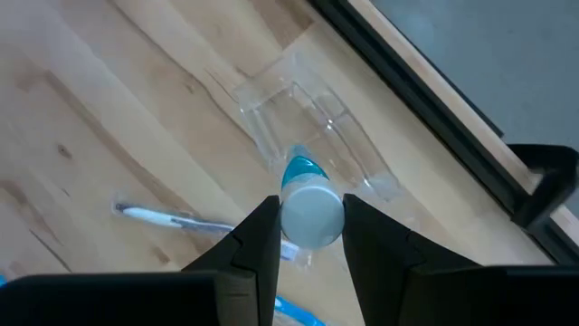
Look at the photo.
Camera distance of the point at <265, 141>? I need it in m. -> The camera is separated from the point at <265, 141> by 0.287 m.
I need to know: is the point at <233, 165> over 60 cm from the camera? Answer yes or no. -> no
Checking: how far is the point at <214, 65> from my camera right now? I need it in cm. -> Relative to the camera, the point at <214, 65> sits at a depth of 28.6 cm.
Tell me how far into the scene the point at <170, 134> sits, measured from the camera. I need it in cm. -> From the viewpoint of this photo, the point at <170, 134> is 29.0 cm away.
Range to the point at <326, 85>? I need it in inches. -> The distance between the lens and the point at <326, 85> is 11.1 in.
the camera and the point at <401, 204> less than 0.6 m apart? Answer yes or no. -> yes
